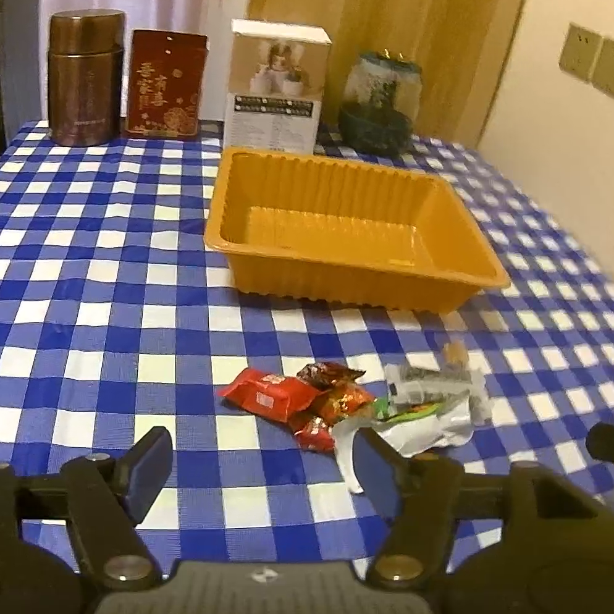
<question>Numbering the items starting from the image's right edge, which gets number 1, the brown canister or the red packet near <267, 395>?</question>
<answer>the red packet</answer>
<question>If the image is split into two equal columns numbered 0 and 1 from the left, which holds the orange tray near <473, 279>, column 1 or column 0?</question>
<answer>column 1</answer>
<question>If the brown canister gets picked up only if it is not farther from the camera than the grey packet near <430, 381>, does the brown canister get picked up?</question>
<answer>no</answer>
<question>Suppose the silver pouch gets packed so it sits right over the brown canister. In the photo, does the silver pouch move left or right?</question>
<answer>left</answer>
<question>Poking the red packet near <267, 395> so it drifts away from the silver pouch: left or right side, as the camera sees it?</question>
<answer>right</answer>
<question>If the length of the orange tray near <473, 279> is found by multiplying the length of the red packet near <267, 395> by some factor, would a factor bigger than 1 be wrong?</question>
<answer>no</answer>
